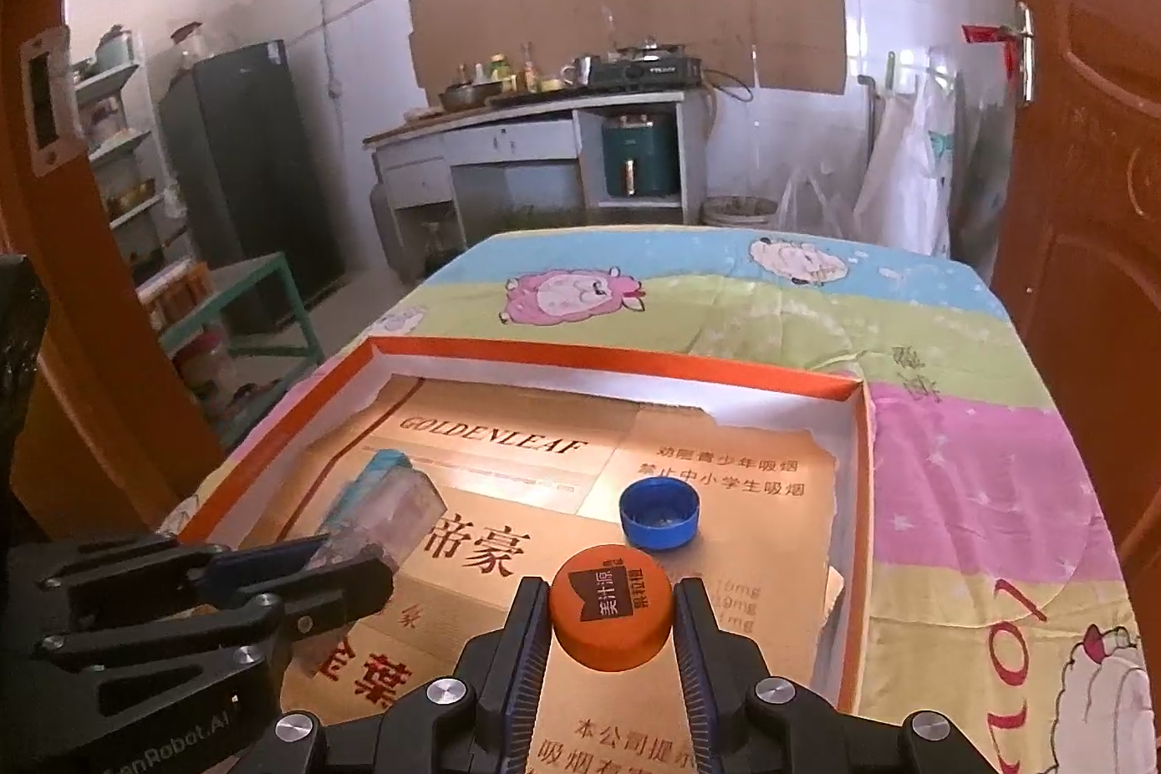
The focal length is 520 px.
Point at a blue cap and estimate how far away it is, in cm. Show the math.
Pixel: (659, 514)
Edges: (619, 514), (699, 514)
Size in pixels = 699 - 619 = 80 px
Real size ≈ 3.0 cm
Distance from the camera = focal length × real size / size in pixels = 520 × 3.0 / 80 = 19.5 cm
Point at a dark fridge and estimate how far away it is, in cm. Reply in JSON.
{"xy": [240, 163], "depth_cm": 162.8}
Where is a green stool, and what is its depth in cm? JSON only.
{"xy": [253, 281], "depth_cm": 115.7}
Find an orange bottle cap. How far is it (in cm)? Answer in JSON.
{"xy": [611, 618], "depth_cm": 11.3}
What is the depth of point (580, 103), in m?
1.28
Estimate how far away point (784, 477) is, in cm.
21.8
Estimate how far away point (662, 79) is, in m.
1.18
